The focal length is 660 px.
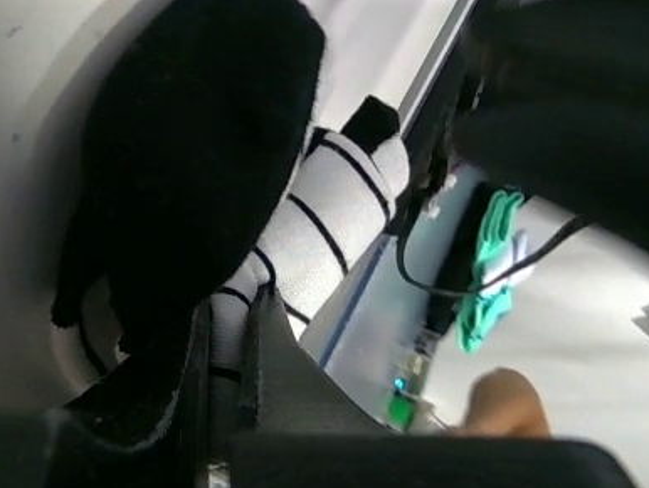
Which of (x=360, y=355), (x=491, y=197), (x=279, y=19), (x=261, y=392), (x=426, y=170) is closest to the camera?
(x=261, y=392)

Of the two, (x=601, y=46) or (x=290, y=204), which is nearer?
(x=601, y=46)

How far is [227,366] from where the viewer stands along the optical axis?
97 millimetres

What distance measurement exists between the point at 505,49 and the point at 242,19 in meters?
0.053

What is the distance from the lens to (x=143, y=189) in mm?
98

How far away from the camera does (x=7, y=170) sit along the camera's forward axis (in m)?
0.086

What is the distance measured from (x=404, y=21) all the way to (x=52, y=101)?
17.8cm

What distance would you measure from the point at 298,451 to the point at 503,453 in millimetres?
10

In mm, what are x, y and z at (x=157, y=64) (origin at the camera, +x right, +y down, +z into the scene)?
(-26, -28, 100)

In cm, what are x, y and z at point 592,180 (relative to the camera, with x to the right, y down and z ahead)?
(5.6, -1.3, 14.4)

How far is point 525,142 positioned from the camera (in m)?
0.149

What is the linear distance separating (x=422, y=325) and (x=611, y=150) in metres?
0.661

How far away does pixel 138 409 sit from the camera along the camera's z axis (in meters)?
0.077

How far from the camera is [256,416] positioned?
0.251 feet

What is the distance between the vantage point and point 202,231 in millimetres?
101

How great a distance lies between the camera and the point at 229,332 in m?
0.110

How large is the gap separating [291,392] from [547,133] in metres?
0.090

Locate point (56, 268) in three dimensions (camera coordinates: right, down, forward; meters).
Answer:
(-0.044, 0.004, 0.104)

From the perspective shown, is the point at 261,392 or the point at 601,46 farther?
the point at 601,46

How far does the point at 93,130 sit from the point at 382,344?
1.428 feet

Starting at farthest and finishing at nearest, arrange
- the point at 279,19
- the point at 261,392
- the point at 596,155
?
the point at 596,155 > the point at 279,19 > the point at 261,392

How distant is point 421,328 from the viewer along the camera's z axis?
31.20 inches

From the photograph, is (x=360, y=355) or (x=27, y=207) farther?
(x=360, y=355)
